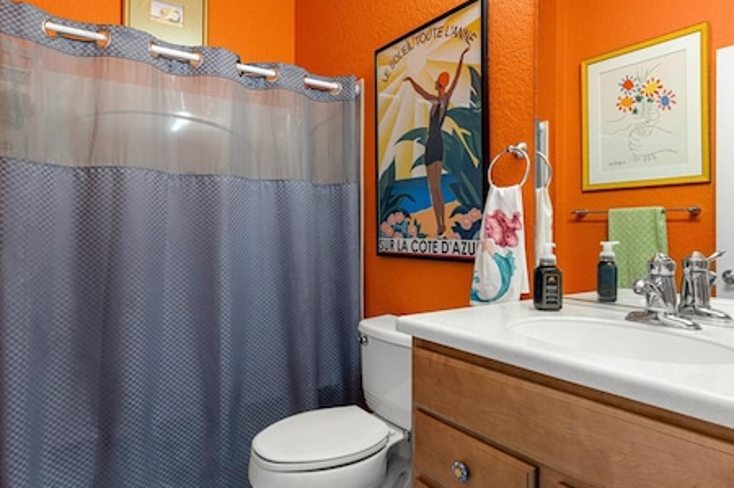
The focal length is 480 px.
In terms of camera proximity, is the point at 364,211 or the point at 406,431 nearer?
the point at 406,431

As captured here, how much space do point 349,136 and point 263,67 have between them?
0.46 meters

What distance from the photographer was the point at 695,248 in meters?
1.10

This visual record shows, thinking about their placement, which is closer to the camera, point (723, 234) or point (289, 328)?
point (723, 234)

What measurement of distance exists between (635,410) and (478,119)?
108cm

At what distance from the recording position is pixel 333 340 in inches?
79.5

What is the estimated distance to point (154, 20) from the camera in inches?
83.2

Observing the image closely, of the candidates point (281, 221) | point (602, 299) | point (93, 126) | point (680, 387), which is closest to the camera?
point (680, 387)

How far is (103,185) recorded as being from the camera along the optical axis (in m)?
1.52

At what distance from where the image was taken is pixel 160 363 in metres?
1.64

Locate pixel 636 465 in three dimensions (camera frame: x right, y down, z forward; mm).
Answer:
(364, 299, 675)

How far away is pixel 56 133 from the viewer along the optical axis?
57.3 inches

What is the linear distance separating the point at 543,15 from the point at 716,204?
69 cm

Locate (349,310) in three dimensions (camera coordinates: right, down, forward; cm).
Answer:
(-8, 28, 204)

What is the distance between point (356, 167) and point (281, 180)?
14.3 inches

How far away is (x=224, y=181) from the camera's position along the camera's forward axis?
1736 mm

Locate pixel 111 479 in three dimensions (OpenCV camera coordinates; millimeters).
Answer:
(-838, 767, 1576)

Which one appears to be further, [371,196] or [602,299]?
[371,196]

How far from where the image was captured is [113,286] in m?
1.55

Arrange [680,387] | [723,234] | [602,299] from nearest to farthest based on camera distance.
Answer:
[680,387]
[723,234]
[602,299]

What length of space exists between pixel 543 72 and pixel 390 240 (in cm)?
86

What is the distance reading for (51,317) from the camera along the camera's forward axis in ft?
4.78

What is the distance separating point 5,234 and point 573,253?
162 cm
